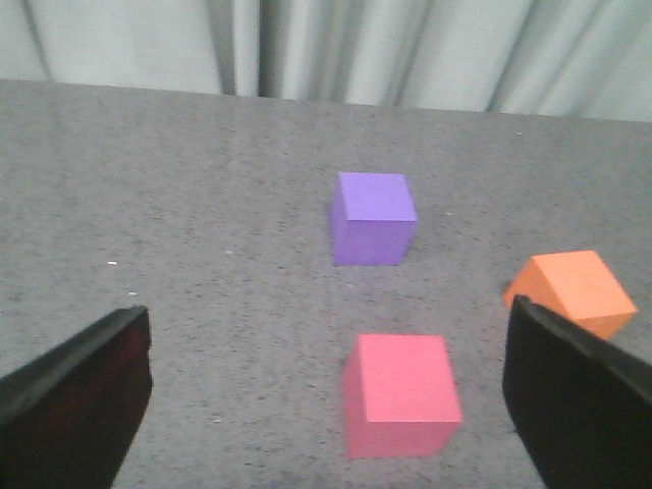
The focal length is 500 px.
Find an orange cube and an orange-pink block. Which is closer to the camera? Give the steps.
Orange cube: at (572, 282), depth ≈ 38.8 cm
Orange-pink block: at (401, 402), depth ≈ 30.4 cm
Depths: 30.4 < 38.8
Answer: orange-pink block
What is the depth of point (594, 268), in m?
0.402
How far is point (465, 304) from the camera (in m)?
0.436
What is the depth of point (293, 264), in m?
0.443
